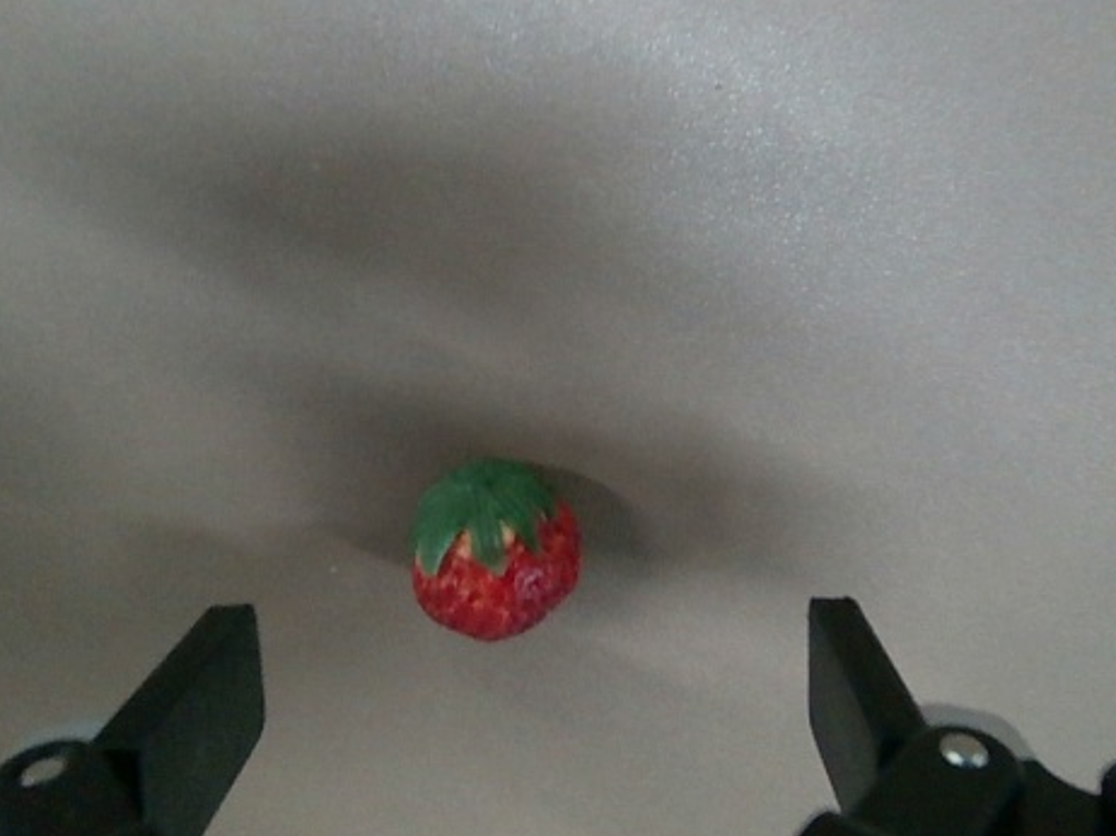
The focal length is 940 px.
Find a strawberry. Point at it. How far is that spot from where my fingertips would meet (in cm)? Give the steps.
Where the fingertips would meet: pixel (536, 629), depth: about 16.4 cm
Strawberry: pixel (498, 540), depth: about 16.2 cm
Ahead = object depth - fingertip depth = 16.2 - 16.4 = -0.2 cm
Right of the fingertips: about -0.6 cm
Down from the fingertips: about -1.6 cm
Straight-line distance = sqrt(ahead^2 + right^2 + down^2) = sqrt((-0.2)^2 + (-0.6)^2 + (-1.6)^2) = 1.7 cm
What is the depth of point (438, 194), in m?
0.174
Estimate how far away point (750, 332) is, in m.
0.180
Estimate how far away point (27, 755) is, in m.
0.108
